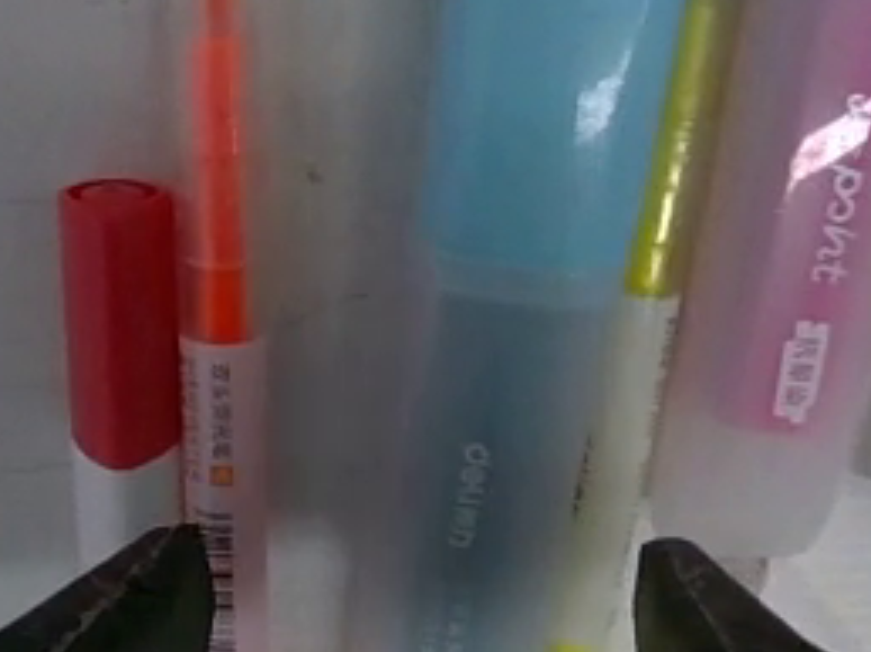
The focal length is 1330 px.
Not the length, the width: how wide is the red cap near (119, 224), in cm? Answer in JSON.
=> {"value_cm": 1.2}
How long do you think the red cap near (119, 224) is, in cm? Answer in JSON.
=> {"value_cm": 3.2}
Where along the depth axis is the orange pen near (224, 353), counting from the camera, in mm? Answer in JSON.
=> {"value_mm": 151}
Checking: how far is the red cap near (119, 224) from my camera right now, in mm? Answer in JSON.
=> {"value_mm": 140}
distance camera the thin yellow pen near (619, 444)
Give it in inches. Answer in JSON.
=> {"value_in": 6.5}
